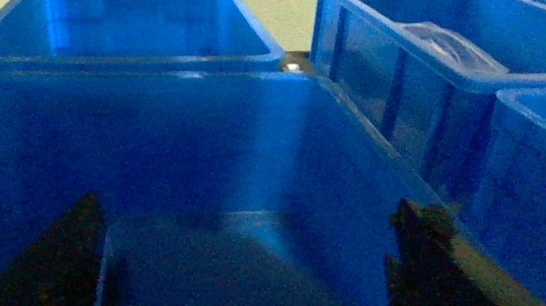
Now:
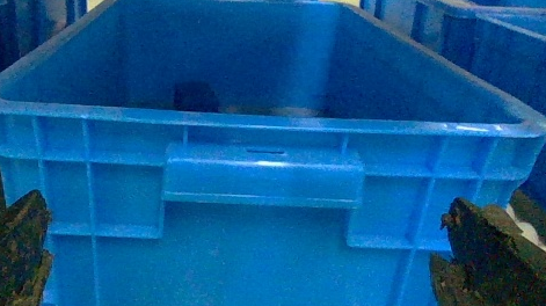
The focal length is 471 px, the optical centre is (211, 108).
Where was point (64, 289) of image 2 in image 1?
out of view
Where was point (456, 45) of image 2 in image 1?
[460, 124]
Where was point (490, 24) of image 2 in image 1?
[523, 119]
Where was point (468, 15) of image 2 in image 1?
[484, 91]
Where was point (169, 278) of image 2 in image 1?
out of view
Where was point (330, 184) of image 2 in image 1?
out of view
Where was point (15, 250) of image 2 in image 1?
on the gripper
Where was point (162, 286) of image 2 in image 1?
out of view
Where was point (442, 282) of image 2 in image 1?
on the gripper
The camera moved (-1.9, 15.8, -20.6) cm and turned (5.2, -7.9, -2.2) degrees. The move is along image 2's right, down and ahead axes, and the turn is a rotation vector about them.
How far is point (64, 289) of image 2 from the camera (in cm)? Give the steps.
Match in image 1: out of view, so can't triangulate
Depth by eye ≈ 28.8 cm
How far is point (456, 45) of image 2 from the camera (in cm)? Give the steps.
Match in image 1: (460, 124)
Lens distortion: small
Corrected for the turn = (460, 124) rotated by (-5.2, 7.9, 2.2) degrees = (551, 182)
Parallax in y = 182 - 45 = 137 px
Pixels from centre = 182 - 108 = 74 px
Depth = (focal length × move down - pixels from centre × move ahead) / parallax = (471 × 15.8 - 74 × (-20.6)) / 137 = (7441.8 - (-1524.4)) / 137 = 8966.2 / 137 = 65.4 cm
